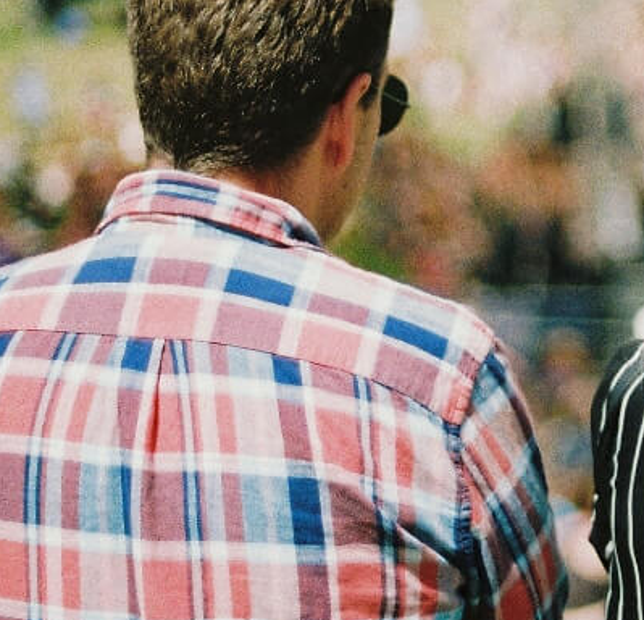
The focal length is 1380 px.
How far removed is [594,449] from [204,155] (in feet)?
1.63

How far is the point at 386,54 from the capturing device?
132cm

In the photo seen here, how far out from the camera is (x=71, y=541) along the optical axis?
1190mm

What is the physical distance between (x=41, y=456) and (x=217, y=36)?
38 cm

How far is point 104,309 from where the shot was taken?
1.20 metres

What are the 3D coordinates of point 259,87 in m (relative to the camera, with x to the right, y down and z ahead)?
(-0.06, -0.20, 1.22)

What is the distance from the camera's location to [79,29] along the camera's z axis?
10.1 metres

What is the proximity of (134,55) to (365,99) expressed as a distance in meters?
0.22

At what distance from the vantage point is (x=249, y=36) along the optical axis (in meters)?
1.20

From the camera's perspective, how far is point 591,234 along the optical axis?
5.86m

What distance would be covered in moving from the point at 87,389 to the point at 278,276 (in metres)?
0.18

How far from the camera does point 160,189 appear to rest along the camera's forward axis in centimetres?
124

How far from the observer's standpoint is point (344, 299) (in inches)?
46.6

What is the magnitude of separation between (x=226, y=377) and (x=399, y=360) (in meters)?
0.14

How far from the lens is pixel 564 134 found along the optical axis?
6.66 metres

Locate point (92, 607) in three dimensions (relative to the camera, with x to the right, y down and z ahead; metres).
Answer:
(-0.19, 0.24, 1.19)

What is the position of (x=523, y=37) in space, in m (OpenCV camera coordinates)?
(1.35, -1.82, 9.07)

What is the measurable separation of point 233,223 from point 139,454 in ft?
0.70
